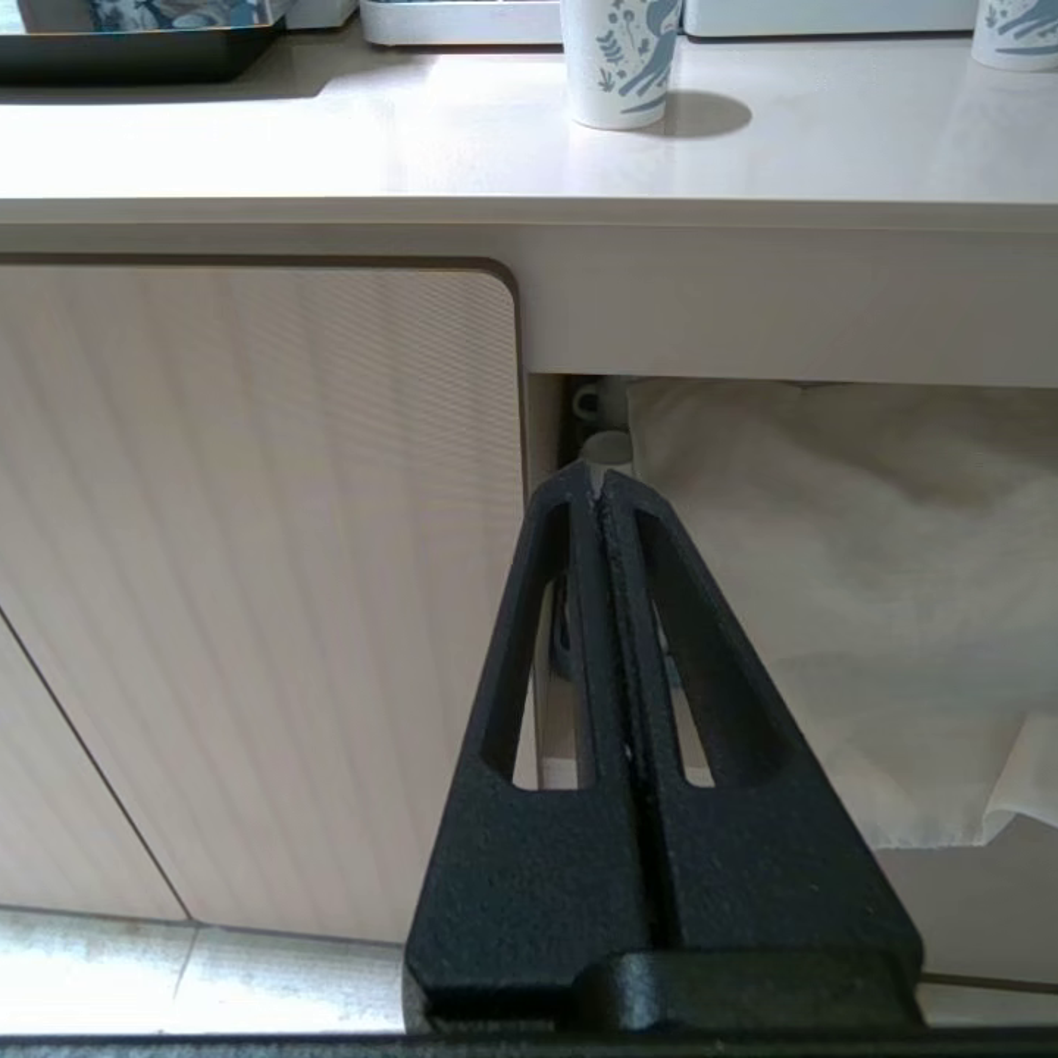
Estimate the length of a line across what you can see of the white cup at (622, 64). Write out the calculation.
Real size ≈ 5.5 cm
Edges: (566, 64), (670, 64)
Size in the image = 670 − 566 = 104 px
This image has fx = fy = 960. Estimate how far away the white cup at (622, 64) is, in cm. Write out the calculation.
Distance from the camera = focal length × real size ÷ size in the image = 960 × 5.5 ÷ 104 = 50.8 cm
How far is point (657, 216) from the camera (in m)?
0.467
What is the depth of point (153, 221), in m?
0.494
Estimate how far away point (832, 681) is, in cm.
78.7
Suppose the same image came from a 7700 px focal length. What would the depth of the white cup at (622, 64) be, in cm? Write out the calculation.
Distance from the camera = focal length × real size ÷ size in the image = 7700 × 5.5 ÷ 104 = 407.2 cm
